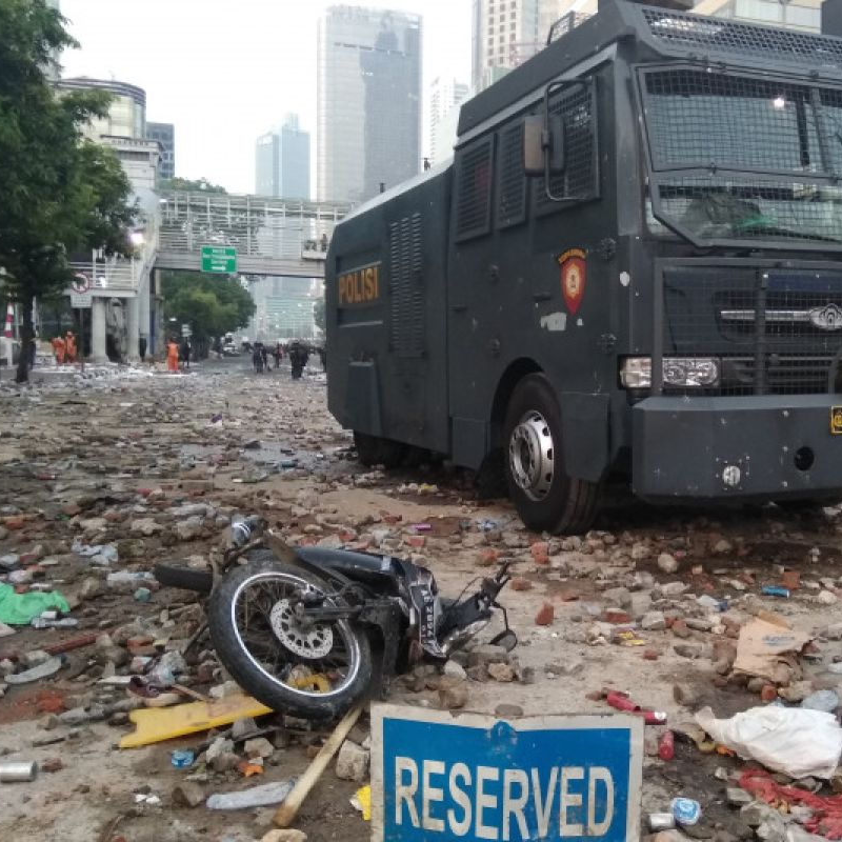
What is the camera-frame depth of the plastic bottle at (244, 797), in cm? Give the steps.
Opposite edges: (205, 802), (290, 790)
Physical span across the view ≈ 24.7 cm
Apparent span = √((290 - 205)² + (802 - 790)²) = 86 px
Focal length ≈ 1010 px
Distance from the camera = focal length · physical span / apparent span = 1010 · 24.7 / 86 = 290.1 cm
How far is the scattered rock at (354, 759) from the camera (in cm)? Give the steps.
Opposite edges: (351, 741), (351, 781)
Physical span across the view ≈ 12.2 cm
Apparent span = 781 - 741 = 40 px
Distance from the camera = focal length · physical span / apparent span = 1010 · 12.2 / 40 = 308.1 cm
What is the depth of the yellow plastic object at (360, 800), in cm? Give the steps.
Opposite edges: (365, 784), (366, 821)
Physical span across the view ≈ 10.6 cm
Apparent span = √((366 - 365)² + (821 - 784)²) = 37 px
Distance from the camera = focal length · physical span / apparent span = 1010 · 10.6 / 37 = 289.4 cm
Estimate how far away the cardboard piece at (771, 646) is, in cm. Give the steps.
Opposite edges: (737, 632), (806, 647)
Physical span across the view ≈ 28.4 cm
Apparent span = √((806 - 737)² + (647 - 632)²) = 71 px
Distance from the camera = focal length · physical span / apparent span = 1010 · 28.4 / 71 = 404.0 cm
